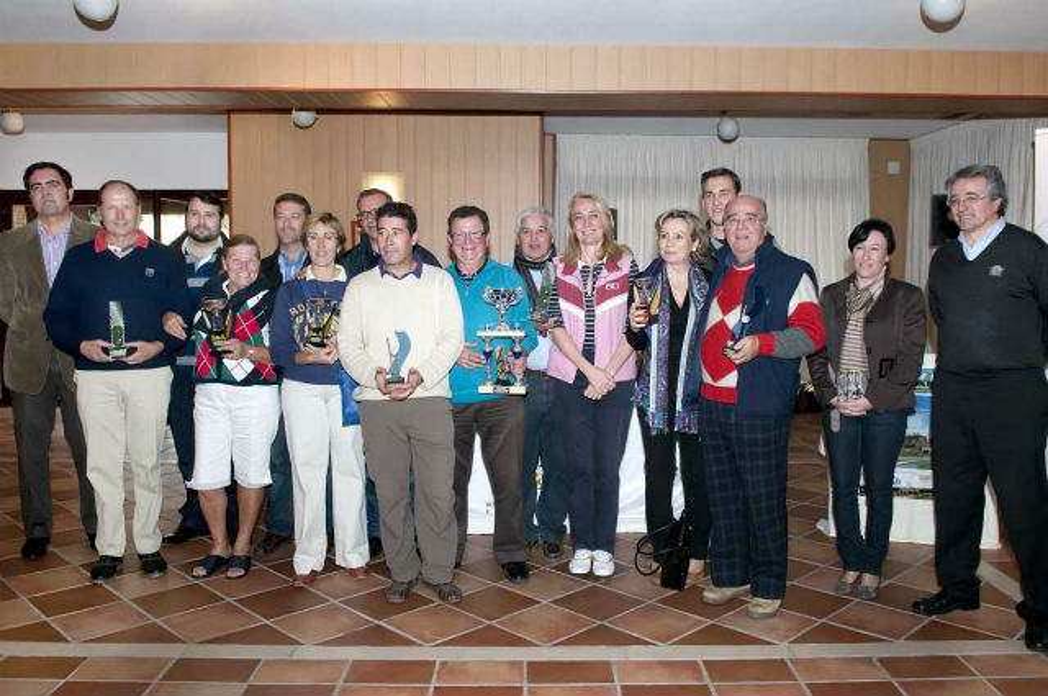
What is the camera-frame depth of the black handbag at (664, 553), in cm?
373.2
